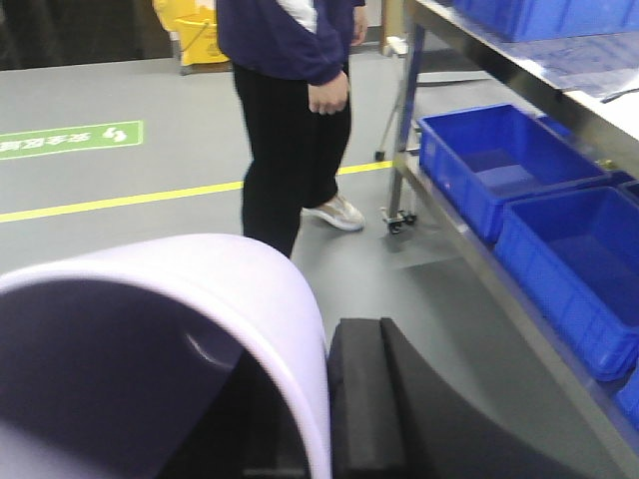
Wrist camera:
Do you think the point at (x=72, y=86) or the lavender cup near (x=201, y=289) is closer to the camera? lavender cup near (x=201, y=289)
How far away from the viewer does the point at (x=633, y=369) sit? In millimeters, please. Number only. 1007
Range to the point at (x=161, y=272)? In millimeters, please. Number only. 89
distance from the point at (x=633, y=369) to the lavender cup near (x=201, y=289)? In millimeters, please. Number only. 1168
